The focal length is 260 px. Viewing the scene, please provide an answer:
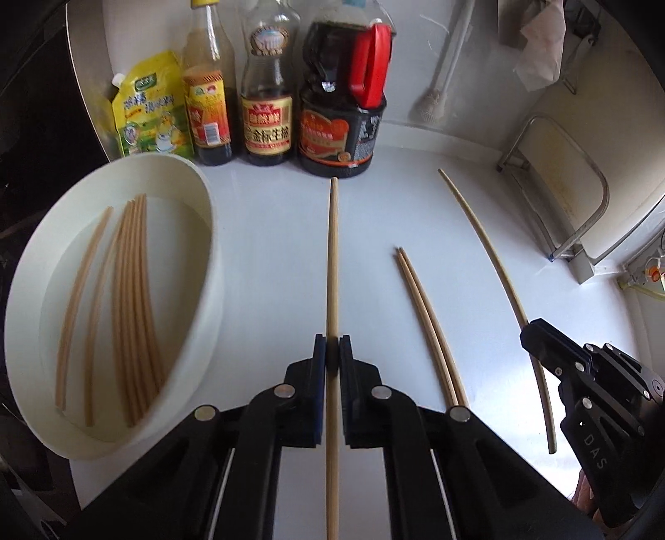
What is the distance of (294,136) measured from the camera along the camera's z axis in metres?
0.285

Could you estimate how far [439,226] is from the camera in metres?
0.289

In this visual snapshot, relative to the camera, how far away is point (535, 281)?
0.271 m

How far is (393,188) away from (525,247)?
0.221 metres

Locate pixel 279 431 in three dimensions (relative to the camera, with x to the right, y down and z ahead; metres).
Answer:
(-0.016, 0.046, 0.065)

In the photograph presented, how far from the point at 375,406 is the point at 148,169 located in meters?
0.291

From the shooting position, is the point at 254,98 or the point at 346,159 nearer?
the point at 254,98

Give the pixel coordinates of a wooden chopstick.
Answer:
[332, 258]

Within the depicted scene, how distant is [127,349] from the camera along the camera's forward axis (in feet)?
0.493

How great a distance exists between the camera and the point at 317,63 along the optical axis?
18.3 centimetres

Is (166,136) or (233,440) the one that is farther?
(166,136)

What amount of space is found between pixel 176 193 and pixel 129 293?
0.377ft

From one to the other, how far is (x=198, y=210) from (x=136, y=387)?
0.172 metres

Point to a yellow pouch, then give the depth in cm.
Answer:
[149,108], 22.4 cm

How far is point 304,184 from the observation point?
295mm

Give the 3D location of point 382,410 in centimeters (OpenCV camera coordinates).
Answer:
(1.6, 4.1, 7.1)

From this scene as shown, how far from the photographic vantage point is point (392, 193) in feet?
1.003

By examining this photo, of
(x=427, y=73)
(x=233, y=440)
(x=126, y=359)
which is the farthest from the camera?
(x=427, y=73)

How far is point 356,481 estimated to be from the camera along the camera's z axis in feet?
0.502

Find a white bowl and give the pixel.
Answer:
(199, 232)
